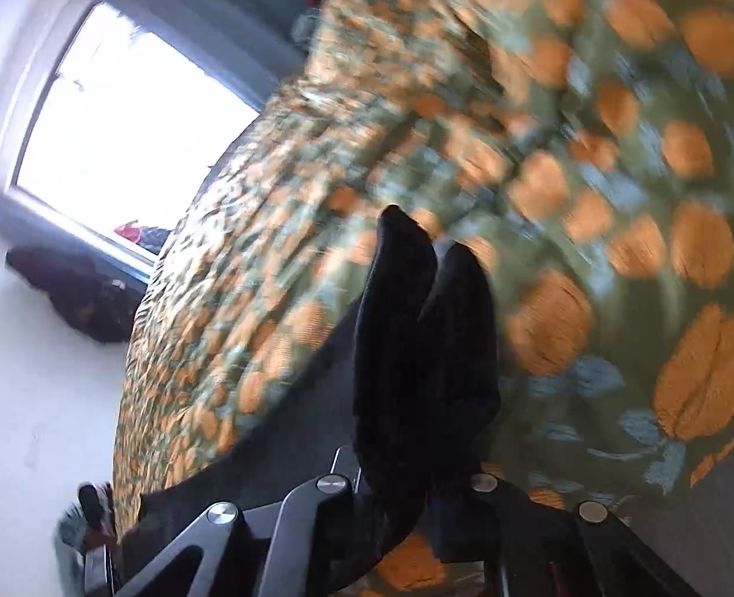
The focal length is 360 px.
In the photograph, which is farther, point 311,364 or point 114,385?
point 114,385

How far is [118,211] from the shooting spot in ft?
9.157

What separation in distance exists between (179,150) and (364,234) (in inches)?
113.28

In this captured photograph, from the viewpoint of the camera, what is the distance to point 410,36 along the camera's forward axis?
0.501 metres

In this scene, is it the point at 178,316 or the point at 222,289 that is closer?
the point at 222,289

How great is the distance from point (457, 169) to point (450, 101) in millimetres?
108

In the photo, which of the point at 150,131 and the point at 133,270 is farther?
the point at 133,270

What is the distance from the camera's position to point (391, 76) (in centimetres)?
47.7

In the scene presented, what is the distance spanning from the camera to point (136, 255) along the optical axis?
277.1 cm

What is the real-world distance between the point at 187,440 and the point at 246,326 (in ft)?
0.684

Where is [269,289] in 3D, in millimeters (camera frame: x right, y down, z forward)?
(-123, -13, 441)

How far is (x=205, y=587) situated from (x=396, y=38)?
2.408ft

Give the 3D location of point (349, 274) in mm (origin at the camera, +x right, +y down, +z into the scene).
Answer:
(-14, -20, 290)

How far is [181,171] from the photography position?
2.590m

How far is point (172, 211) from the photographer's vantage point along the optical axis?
2.937m

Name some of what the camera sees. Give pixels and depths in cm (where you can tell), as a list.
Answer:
- quilt [658, 185]: 10.6 cm
- bright window [127, 134]

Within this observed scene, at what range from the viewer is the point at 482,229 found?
0.649 feet

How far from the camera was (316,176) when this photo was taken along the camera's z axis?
1.602ft
